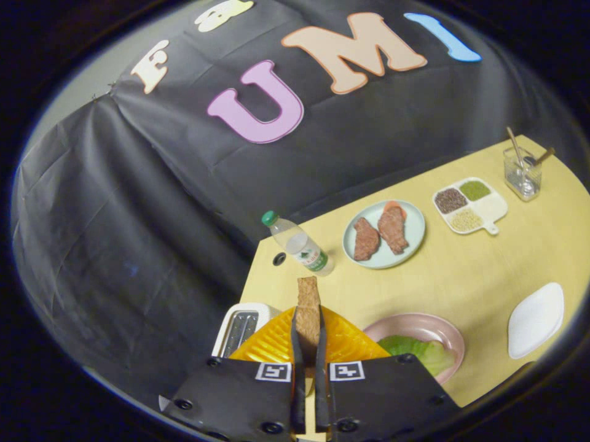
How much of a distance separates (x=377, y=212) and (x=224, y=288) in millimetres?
682

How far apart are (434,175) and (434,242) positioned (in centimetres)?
28.1

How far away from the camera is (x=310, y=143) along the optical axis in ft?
2.066

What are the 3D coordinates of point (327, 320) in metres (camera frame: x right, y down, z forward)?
(0.020, 0.072, 0.112)

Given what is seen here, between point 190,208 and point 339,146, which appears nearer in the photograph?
point 339,146

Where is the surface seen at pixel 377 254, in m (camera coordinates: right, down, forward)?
(0.185, 0.087, 0.425)

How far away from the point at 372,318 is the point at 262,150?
2.185 ft

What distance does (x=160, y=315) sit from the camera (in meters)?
0.526

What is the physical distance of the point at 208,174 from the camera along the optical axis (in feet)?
2.468

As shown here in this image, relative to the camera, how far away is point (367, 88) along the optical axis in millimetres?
443

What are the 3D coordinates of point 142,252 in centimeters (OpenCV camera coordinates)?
(-55.2, 11.8, 56.2)

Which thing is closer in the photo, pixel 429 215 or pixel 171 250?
pixel 429 215

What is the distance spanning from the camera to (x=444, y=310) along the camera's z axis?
9.33 inches

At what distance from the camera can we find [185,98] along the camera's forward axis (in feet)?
1.741

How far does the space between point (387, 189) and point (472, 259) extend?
1.247 feet

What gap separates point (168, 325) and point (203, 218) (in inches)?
20.23

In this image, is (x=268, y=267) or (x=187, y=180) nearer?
(x=268, y=267)

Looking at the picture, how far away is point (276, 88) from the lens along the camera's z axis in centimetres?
49.6

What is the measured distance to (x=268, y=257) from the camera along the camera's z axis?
27.53 inches

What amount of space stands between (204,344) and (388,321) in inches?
27.92

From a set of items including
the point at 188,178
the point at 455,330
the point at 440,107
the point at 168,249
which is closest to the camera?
the point at 455,330

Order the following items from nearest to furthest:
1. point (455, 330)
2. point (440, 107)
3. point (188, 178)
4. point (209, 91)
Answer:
1. point (455, 330)
2. point (440, 107)
3. point (209, 91)
4. point (188, 178)

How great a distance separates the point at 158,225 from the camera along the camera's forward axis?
64.4cm
